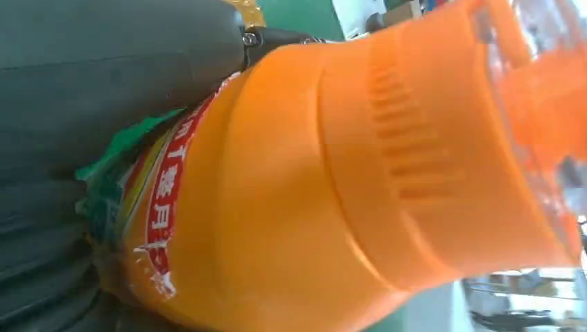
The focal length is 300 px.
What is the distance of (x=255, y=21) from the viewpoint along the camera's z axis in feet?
1.41

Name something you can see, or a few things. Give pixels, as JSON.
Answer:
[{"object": "bottle", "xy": [311, 194]}]
